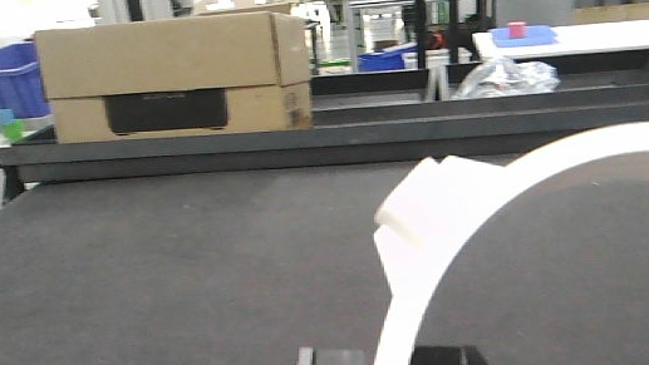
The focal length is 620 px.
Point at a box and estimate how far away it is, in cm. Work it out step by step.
Pixel: (175, 70)
Edge pixels: (44, 88), (309, 68)
Apparent span = √((309 - 44)² + (88 - 68)²) = 266 px
Real span ≈ 48.4 cm
Depth = focal length × real span / apparent span = 620 × 48.4 / 266 = 112.8 cm
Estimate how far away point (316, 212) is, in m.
0.967
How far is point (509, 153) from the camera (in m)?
1.119
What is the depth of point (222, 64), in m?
1.115
